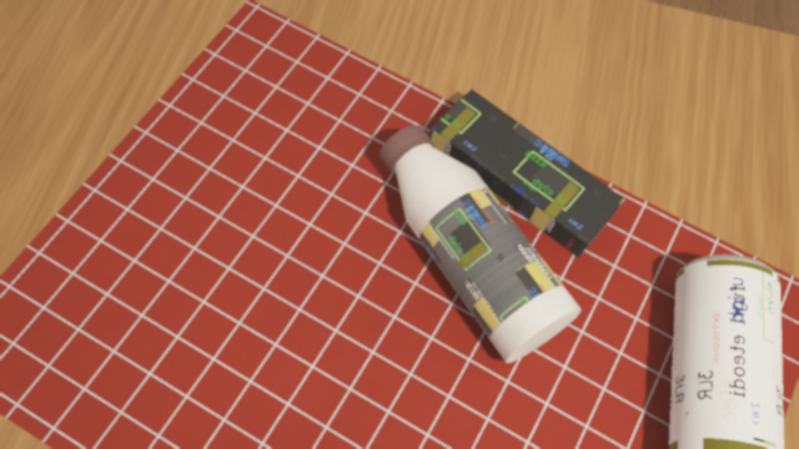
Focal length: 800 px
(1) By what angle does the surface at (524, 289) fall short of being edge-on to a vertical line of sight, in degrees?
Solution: 83 deg
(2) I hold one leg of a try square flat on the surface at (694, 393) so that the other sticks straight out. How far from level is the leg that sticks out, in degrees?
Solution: 33 deg
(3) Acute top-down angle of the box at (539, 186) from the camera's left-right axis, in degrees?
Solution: 40 deg
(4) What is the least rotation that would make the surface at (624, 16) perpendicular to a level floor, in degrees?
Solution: 90 deg
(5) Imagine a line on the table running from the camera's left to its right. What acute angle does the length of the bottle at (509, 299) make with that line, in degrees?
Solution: 57 deg
